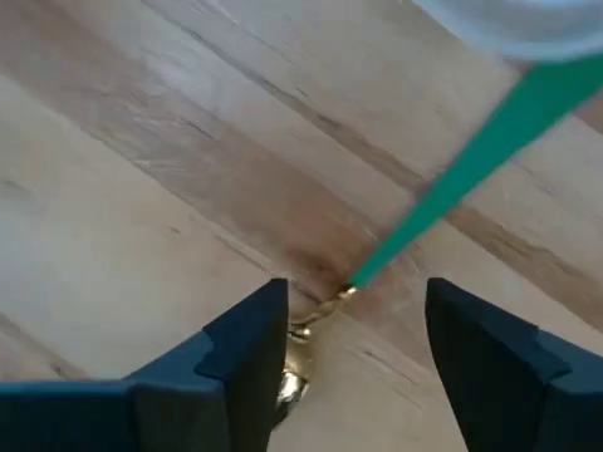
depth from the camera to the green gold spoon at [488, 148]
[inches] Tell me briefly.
4 in or so.

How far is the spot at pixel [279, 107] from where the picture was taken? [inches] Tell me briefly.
The camera is 5 in from the spot at pixel [279, 107].

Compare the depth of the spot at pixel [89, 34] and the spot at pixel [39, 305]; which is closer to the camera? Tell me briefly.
Closer: the spot at pixel [89, 34]

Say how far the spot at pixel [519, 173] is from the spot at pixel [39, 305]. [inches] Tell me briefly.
It's about 7 in.

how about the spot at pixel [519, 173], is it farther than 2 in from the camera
yes

